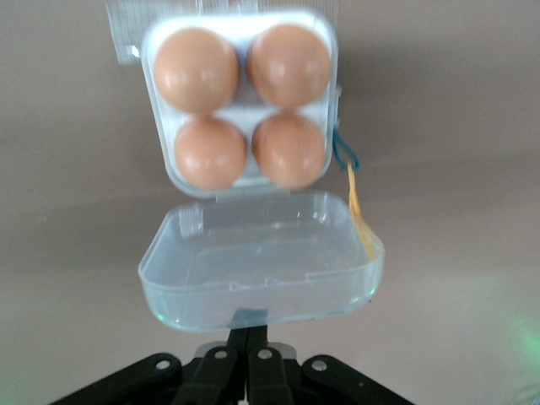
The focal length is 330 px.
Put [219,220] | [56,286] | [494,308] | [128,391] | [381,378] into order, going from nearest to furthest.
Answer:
1. [128,391]
2. [219,220]
3. [56,286]
4. [494,308]
5. [381,378]

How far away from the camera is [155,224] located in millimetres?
257

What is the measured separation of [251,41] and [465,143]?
0.182 m

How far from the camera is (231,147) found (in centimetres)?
18.4

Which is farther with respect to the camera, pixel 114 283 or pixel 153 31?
pixel 114 283

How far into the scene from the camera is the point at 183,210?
0.729ft

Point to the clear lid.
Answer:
[261,261]

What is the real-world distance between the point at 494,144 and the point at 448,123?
0.160 feet

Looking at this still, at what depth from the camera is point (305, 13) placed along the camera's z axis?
0.623 ft

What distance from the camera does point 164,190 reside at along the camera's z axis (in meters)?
0.242

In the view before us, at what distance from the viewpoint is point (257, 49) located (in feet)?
0.556

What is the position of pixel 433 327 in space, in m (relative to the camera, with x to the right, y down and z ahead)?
(0.194, 0.147, 0.392)

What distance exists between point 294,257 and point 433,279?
8.13 inches

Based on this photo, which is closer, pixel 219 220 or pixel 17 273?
pixel 219 220

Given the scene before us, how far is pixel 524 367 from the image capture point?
481 mm

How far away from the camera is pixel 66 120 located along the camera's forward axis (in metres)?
0.205

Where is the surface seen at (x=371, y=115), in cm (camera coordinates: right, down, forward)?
(7.0, -6.4, 23.0)

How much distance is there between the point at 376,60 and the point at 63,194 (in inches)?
9.22
